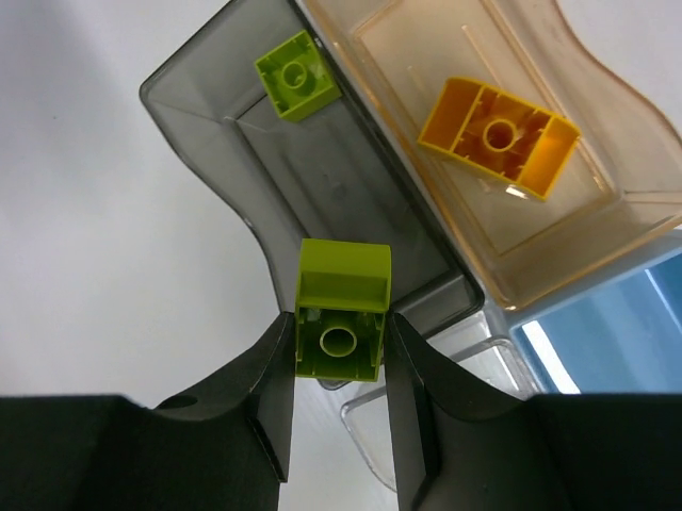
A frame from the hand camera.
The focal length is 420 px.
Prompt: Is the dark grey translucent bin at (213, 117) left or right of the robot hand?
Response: Left.

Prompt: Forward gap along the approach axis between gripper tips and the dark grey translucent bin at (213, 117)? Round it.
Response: Around 5 inches.

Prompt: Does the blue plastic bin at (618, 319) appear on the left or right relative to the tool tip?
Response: Right.

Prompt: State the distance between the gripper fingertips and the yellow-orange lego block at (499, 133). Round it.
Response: Around 4 inches.

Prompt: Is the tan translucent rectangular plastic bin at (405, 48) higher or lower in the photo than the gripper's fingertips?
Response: Higher.

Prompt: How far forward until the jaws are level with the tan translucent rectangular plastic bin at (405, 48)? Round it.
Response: Around 6 inches.

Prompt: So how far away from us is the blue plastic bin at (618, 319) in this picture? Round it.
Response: Around 8 inches.

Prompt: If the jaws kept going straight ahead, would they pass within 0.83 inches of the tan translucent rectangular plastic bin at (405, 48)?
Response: Nope.

